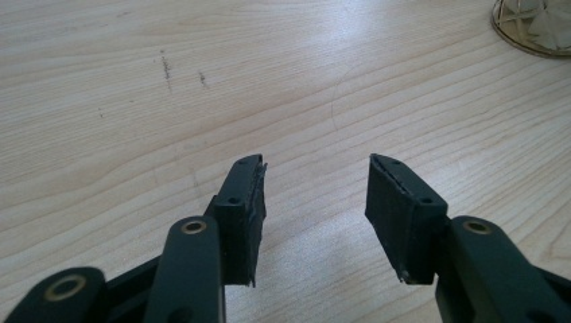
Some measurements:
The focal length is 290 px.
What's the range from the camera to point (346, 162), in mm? approx. 156 mm
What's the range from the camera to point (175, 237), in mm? approx. 66 mm
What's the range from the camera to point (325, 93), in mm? approx. 181 mm
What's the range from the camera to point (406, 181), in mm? approx. 83 mm
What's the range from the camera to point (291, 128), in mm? approx. 168 mm
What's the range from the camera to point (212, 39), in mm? approx. 207 mm
